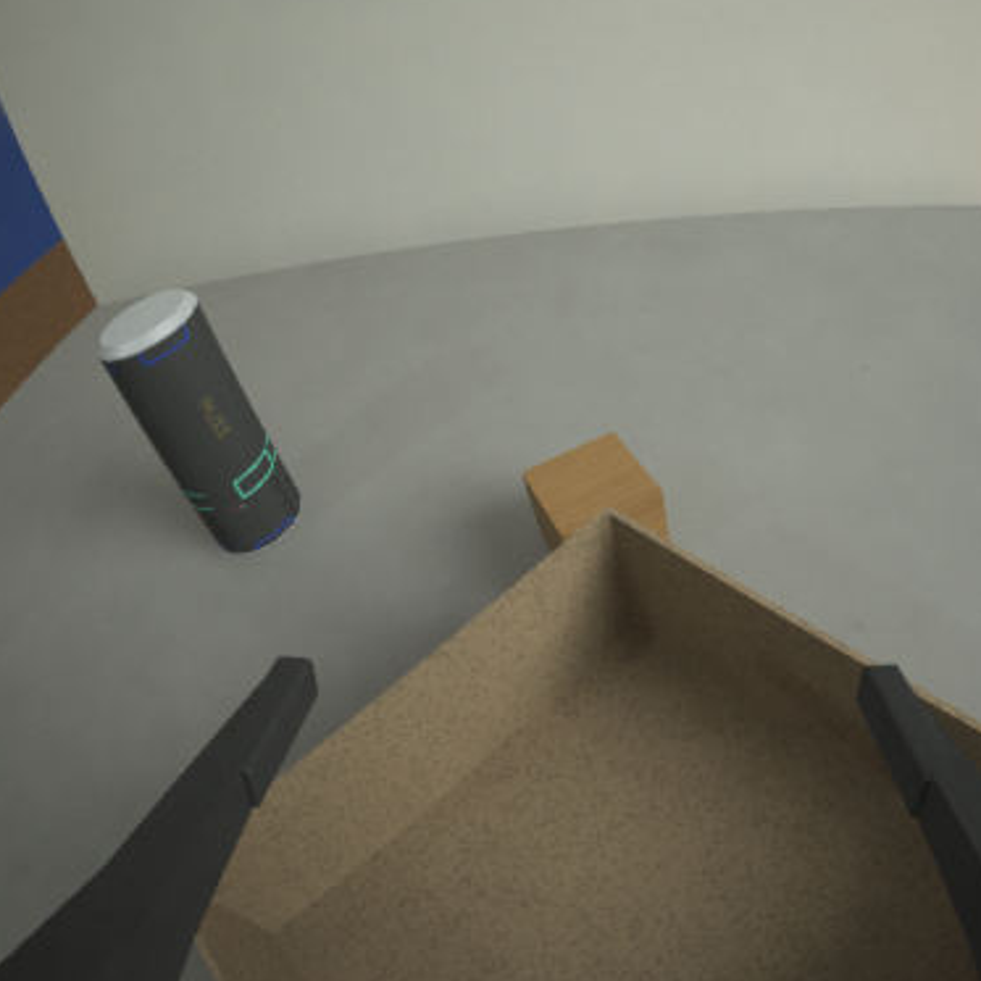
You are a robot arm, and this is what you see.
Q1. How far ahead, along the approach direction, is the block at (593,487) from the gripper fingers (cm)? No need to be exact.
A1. About 16 cm along the axis.

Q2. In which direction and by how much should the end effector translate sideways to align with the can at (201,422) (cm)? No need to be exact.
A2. That's 17 cm left.

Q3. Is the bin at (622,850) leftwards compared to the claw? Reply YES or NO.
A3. NO.

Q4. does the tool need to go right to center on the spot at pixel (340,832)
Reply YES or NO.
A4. NO.

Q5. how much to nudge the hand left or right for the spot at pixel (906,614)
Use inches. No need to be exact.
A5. 5 in right, roughly.

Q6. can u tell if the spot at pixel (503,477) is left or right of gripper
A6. For the spot at pixel (503,477), it's left.

